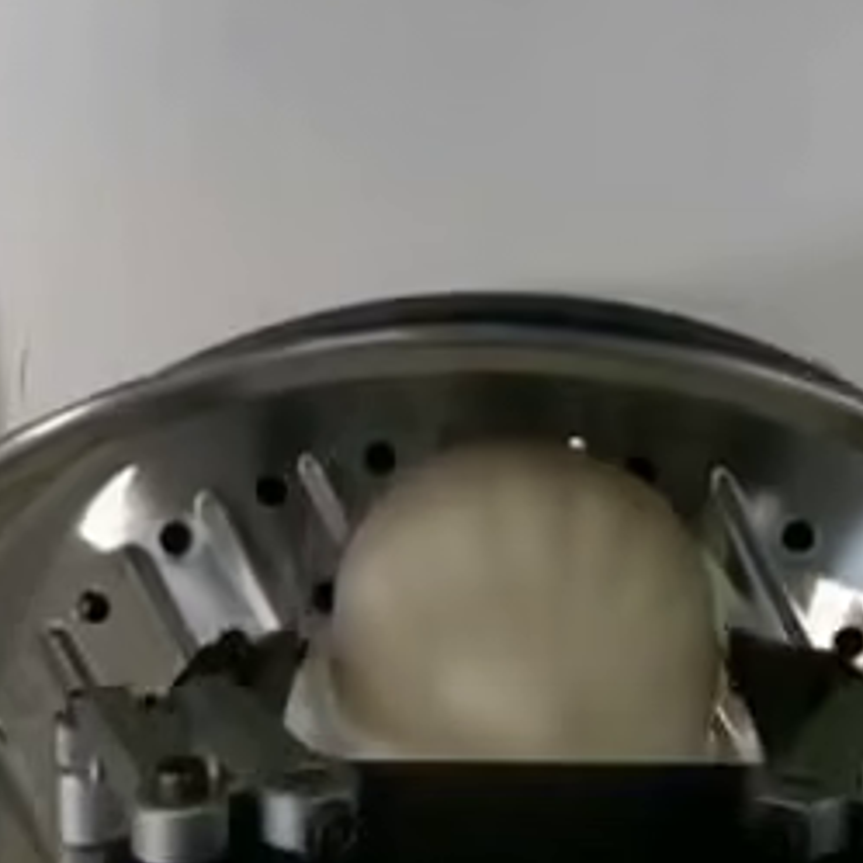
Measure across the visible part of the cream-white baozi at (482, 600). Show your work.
Physical size ≈ 7.8 cm
Edges: (334, 596), (715, 607)
Size in pixels = √((715 - 334)² + (607 - 596)²) = 381 px
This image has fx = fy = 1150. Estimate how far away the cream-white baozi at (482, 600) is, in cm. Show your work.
Depth = focal length · physical size / size in pixels = 1150 · 7.8 / 381 = 23.5 cm
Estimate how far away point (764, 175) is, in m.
0.371
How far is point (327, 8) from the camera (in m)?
0.368
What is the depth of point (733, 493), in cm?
23.3
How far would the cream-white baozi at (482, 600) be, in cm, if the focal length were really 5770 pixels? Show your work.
Depth = focal length · physical size / size in pixels = 5770 · 7.8 / 381 = 118.1 cm
